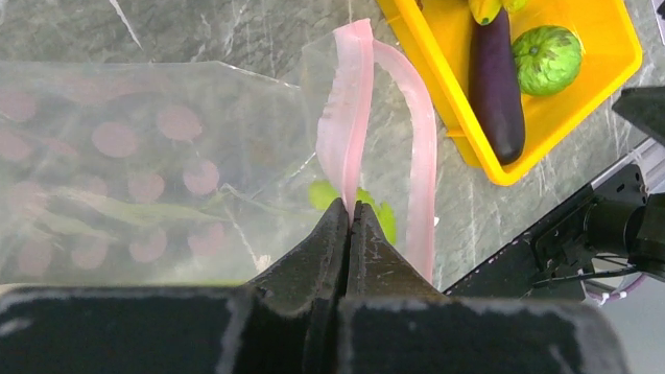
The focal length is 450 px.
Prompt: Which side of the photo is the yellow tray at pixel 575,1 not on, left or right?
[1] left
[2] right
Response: [1]

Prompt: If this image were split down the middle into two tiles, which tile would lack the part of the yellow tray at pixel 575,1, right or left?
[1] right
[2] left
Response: [2]

